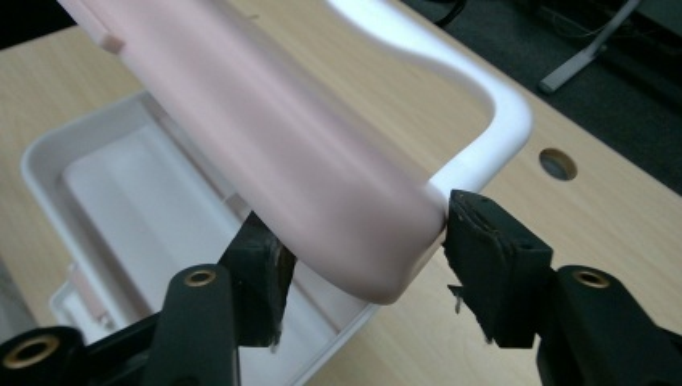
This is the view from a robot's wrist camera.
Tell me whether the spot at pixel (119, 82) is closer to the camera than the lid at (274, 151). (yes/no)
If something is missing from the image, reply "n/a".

No.

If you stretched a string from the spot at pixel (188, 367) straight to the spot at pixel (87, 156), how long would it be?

It's about 10.6 inches.

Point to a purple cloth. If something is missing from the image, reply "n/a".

n/a

